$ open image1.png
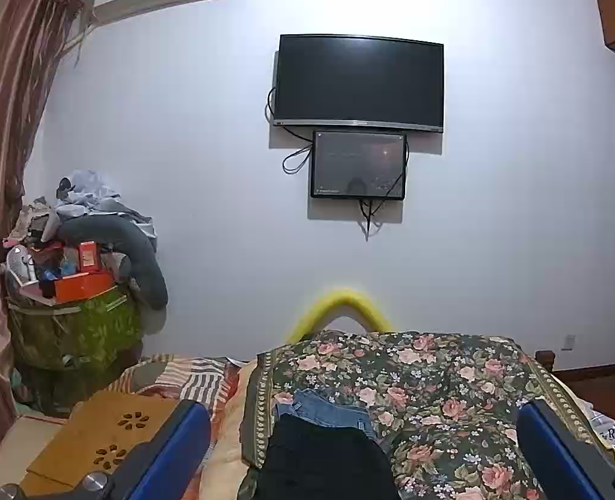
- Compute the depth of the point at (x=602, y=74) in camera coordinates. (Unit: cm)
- Approx. 142 centimetres.
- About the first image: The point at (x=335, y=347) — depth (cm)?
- Approx. 93 centimetres.
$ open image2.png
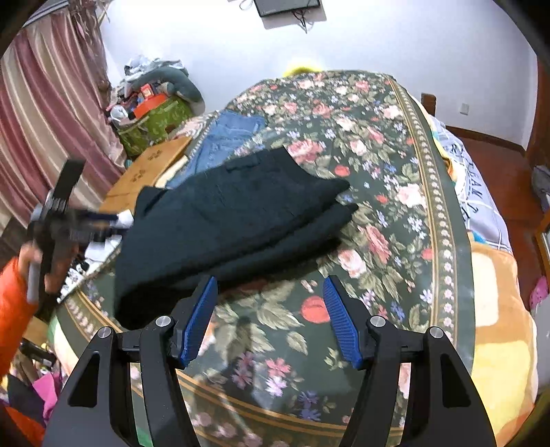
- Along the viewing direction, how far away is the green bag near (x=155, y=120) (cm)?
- Approx. 128 centimetres.
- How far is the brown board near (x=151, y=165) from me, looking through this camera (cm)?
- Approx. 76 centimetres.
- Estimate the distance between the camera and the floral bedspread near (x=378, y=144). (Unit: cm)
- Approx. 36 centimetres.
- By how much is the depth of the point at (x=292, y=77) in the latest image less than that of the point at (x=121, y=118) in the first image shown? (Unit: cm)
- 90 centimetres.
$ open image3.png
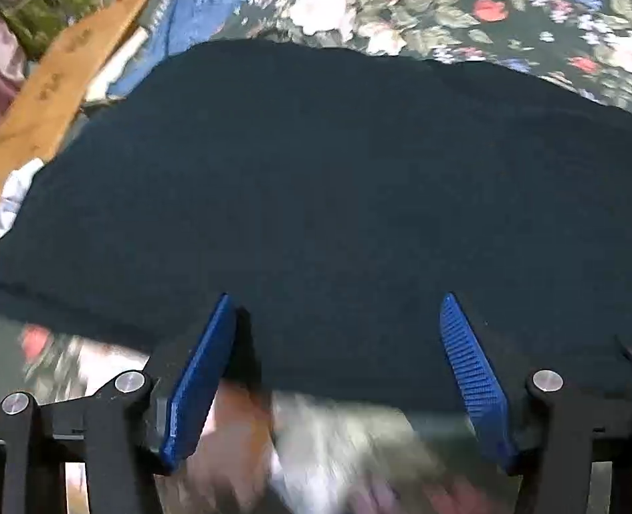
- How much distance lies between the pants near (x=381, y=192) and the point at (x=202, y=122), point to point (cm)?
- Approx. 11 centimetres.
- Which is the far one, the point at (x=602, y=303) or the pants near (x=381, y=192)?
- The pants near (x=381, y=192).
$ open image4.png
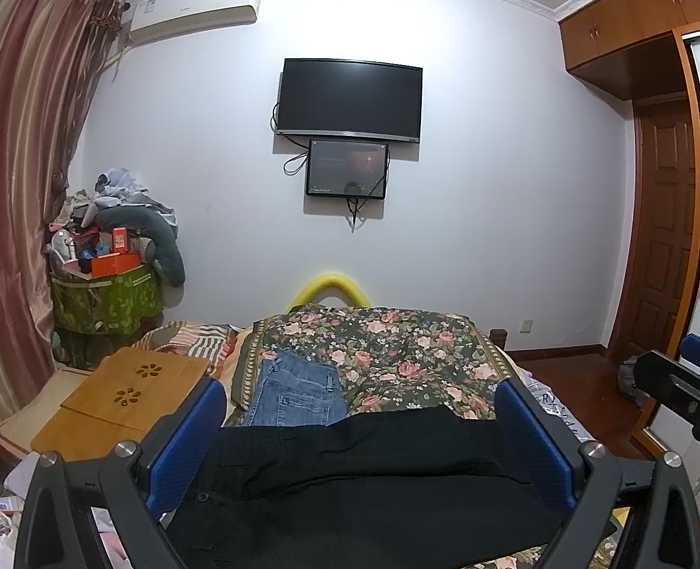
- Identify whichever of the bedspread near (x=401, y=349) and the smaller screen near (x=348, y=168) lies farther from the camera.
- The smaller screen.
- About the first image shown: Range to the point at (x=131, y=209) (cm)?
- Approx. 159 centimetres.
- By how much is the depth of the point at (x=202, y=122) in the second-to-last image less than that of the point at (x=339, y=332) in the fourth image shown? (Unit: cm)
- 75 centimetres.
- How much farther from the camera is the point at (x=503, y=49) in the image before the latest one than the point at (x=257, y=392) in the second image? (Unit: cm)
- 15 centimetres.
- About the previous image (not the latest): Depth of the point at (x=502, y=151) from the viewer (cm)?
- Approx. 16 centimetres.
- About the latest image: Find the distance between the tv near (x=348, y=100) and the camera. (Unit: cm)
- Approx. 144 centimetres.
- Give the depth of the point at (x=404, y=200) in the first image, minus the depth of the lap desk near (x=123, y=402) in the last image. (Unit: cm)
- 99 centimetres.
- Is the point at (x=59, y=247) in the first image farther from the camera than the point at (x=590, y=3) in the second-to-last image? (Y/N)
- Y.
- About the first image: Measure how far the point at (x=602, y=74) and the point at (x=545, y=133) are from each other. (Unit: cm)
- Approx. 63 centimetres.
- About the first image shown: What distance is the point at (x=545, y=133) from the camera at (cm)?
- Approx. 150 centimetres.
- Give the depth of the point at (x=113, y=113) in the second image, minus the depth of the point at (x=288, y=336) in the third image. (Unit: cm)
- 118 centimetres.
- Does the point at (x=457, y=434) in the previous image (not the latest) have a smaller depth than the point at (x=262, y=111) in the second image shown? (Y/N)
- Y.
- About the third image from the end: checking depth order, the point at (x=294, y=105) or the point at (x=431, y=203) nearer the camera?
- The point at (x=431, y=203).
